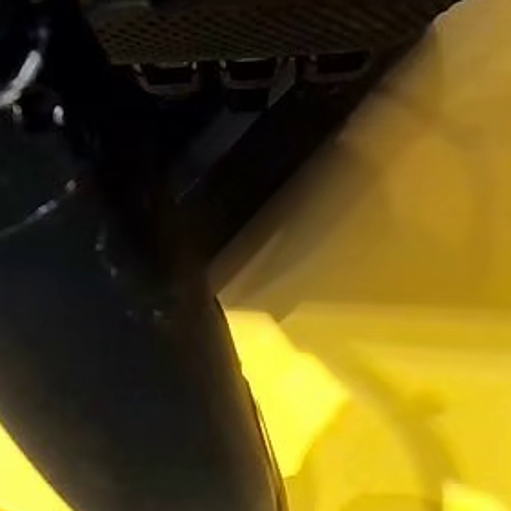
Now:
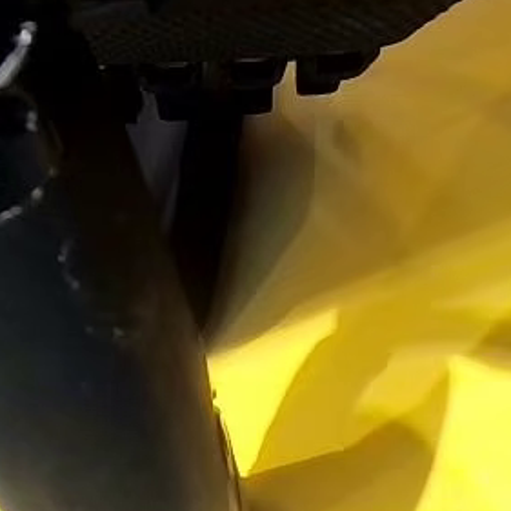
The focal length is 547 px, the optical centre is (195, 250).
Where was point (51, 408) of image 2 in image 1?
on the gripper
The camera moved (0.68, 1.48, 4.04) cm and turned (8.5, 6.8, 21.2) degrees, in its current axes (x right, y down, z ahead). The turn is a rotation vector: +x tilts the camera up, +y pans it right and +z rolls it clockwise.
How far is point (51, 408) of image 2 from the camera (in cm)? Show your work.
Match in image 1: it moves with the camera, so can't triangulate
Estimated depth ≈ 6.1 cm
